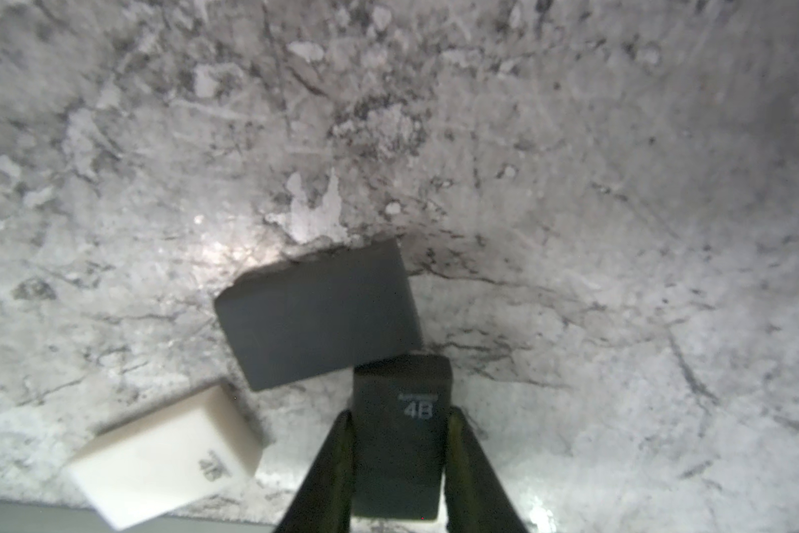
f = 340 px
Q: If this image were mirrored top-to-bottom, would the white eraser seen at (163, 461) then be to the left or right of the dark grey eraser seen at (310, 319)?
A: left
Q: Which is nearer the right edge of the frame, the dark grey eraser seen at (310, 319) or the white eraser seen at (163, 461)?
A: the dark grey eraser
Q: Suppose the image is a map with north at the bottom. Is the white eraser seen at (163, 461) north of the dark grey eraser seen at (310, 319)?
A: yes
